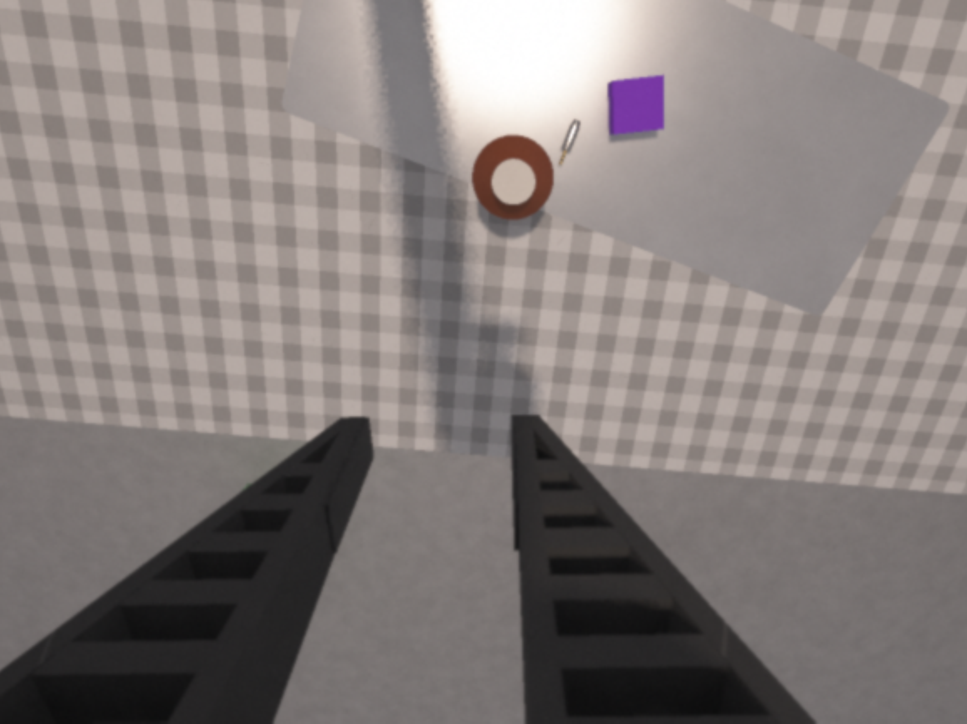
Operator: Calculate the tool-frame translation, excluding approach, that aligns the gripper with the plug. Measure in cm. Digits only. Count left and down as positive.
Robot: (-7.4, -4.8)
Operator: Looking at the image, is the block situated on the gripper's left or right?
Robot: right
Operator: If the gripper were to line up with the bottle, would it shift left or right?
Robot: right
